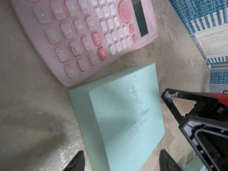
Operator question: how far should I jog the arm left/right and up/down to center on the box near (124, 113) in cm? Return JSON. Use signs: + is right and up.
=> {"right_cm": 0.1, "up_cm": 2.5}
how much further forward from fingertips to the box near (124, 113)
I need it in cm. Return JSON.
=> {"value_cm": 1.7}
